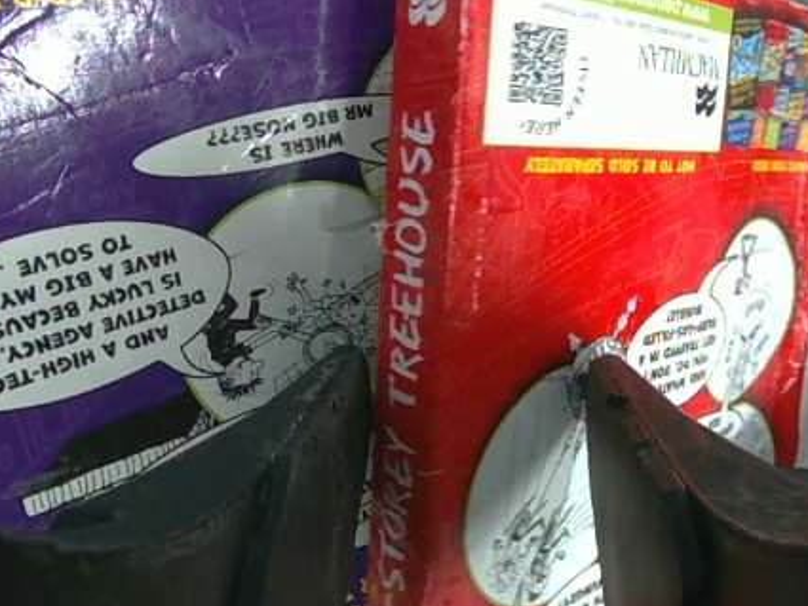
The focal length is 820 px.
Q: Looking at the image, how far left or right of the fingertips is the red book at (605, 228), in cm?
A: 2.4 centimetres to the right to line up with the red book at (605, 228).
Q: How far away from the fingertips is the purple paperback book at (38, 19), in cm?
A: Estimated at 8.7 centimetres.
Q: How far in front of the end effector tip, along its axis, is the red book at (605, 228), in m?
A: Looks like 0.018 metres.
